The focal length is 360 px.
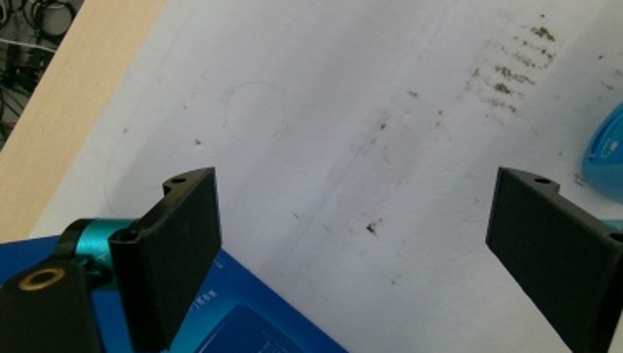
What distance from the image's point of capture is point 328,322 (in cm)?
27.2

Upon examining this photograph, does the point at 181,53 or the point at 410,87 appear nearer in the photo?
the point at 410,87

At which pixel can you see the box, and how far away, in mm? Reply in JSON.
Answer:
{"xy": [262, 337], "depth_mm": 214}

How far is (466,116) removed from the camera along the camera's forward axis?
252 mm

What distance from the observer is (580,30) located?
0.777 feet

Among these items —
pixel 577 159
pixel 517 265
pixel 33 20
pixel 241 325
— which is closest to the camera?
pixel 517 265

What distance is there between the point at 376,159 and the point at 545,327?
0.539 feet

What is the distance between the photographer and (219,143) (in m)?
0.294

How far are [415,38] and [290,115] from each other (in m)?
0.108

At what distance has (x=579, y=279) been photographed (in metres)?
0.071

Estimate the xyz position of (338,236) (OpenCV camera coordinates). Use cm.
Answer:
(2.1, 4.5, 27.1)

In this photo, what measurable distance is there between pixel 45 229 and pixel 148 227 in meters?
0.335

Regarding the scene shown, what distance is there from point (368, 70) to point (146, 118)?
0.189m

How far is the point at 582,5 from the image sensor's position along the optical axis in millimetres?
237

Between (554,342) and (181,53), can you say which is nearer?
(554,342)

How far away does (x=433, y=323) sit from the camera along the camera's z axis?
0.838ft

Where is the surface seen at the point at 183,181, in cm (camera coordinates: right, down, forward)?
(-3.5, 0.1, 9.9)

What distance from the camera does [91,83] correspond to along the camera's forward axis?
0.343m
